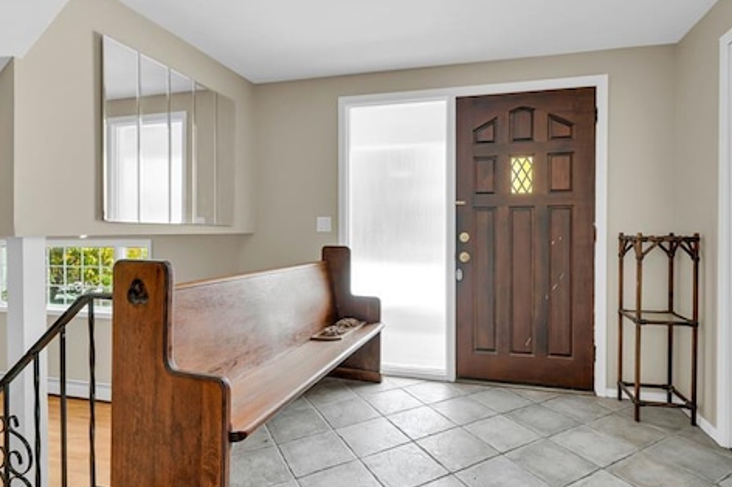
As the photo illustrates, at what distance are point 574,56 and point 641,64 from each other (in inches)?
17.1

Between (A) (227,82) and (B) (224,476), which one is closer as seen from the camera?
(B) (224,476)

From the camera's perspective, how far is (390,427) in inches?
101

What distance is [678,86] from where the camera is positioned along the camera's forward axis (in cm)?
284

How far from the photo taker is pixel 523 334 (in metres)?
3.23

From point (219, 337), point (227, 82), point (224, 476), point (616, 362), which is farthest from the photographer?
point (227, 82)

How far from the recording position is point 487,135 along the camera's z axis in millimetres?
3288

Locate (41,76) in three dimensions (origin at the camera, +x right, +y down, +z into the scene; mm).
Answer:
(-1517, -783, 2179)

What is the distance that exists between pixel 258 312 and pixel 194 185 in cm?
128

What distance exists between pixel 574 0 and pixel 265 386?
2.58 m

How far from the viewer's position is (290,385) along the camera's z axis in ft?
6.73

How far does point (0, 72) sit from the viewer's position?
2.10 metres

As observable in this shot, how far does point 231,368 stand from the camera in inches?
84.0

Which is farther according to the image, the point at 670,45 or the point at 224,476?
the point at 670,45

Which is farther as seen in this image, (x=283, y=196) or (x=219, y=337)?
(x=283, y=196)

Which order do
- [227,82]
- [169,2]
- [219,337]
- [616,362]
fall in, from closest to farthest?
[219,337]
[169,2]
[616,362]
[227,82]

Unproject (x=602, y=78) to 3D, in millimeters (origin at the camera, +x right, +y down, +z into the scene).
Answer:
(1643, -1146, 3011)

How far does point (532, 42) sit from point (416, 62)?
2.75 ft

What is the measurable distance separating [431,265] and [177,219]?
1841 millimetres

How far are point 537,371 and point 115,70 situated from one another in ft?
10.9

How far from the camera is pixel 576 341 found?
312cm

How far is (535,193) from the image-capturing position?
318 centimetres

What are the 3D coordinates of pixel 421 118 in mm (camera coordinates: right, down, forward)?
(437, -979, 3478)
